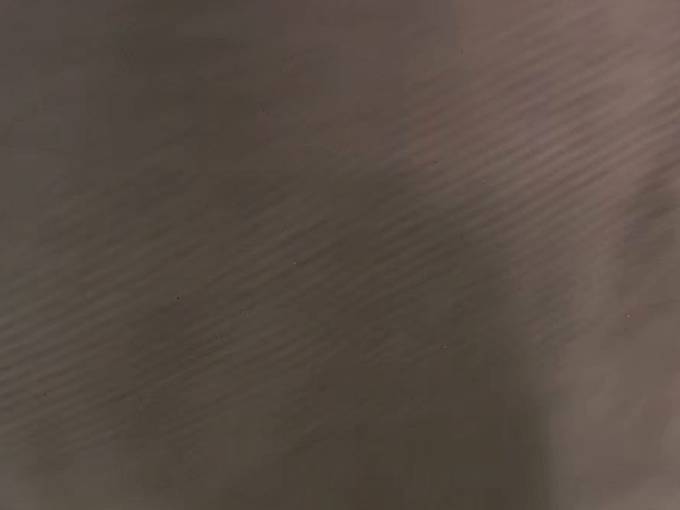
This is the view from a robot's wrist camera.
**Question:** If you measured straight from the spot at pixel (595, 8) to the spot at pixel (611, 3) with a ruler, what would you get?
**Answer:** 2 millimetres

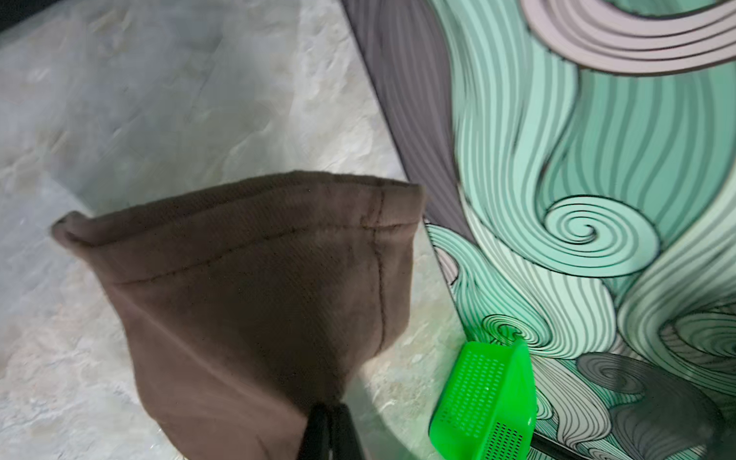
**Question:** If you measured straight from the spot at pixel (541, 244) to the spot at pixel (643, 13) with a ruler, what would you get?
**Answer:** 267 millimetres

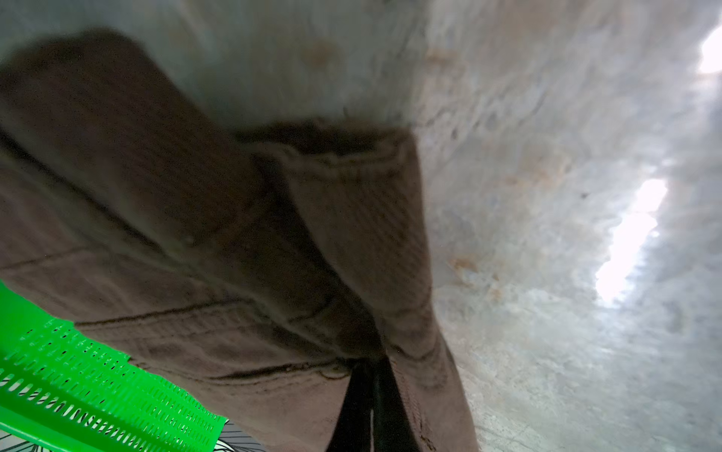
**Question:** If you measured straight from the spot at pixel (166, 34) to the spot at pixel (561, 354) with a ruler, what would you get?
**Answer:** 135 millimetres

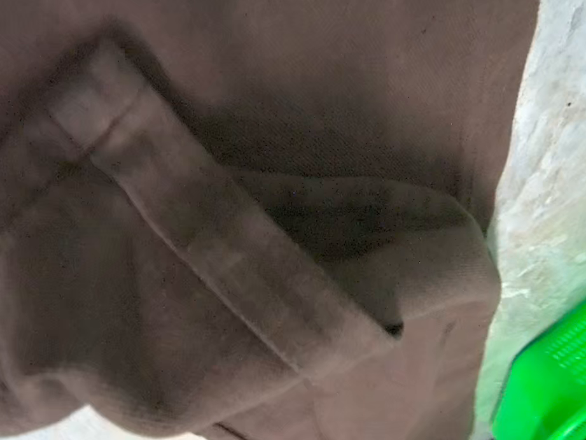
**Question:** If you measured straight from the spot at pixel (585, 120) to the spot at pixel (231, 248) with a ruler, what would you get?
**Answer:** 259 millimetres

